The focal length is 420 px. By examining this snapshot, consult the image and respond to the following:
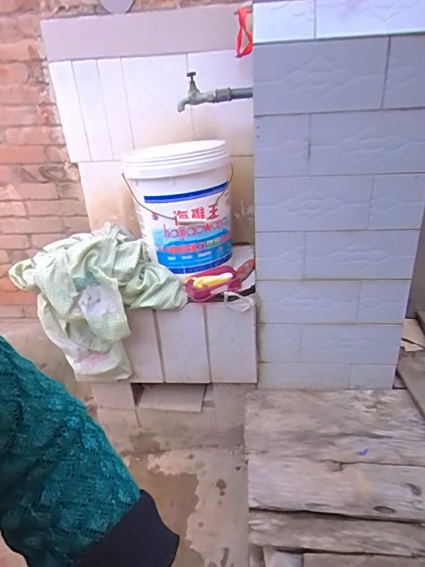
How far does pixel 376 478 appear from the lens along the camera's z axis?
3.282 feet

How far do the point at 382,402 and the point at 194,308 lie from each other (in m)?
0.62

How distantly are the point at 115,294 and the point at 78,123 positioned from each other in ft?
2.13

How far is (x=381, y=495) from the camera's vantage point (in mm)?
946

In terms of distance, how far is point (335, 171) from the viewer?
1.01 meters

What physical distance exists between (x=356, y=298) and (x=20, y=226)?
4.060ft

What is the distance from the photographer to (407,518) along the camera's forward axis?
35.47 inches

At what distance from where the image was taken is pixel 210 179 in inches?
44.20

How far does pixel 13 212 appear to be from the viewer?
5.152 ft

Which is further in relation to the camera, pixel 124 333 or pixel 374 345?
pixel 374 345

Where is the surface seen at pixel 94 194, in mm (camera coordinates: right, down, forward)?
(-415, -313, 1476)

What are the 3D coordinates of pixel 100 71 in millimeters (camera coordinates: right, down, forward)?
(-341, -644, 1276)

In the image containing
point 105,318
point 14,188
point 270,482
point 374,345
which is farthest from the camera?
point 14,188

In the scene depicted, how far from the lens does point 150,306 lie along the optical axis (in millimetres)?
1119

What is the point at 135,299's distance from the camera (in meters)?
1.11

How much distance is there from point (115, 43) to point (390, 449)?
1.37 m

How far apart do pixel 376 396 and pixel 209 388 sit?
0.51m

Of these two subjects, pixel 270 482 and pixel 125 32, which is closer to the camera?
pixel 270 482

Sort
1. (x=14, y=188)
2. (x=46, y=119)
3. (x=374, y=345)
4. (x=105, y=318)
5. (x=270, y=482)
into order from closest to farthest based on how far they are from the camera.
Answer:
(x=270, y=482) → (x=105, y=318) → (x=374, y=345) → (x=46, y=119) → (x=14, y=188)

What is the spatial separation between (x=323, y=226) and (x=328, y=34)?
1.383 feet

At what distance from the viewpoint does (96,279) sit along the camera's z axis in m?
1.08

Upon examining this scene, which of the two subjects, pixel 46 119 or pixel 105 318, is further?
pixel 46 119

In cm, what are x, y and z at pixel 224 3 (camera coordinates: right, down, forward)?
(3.3, -75.4, 113.0)
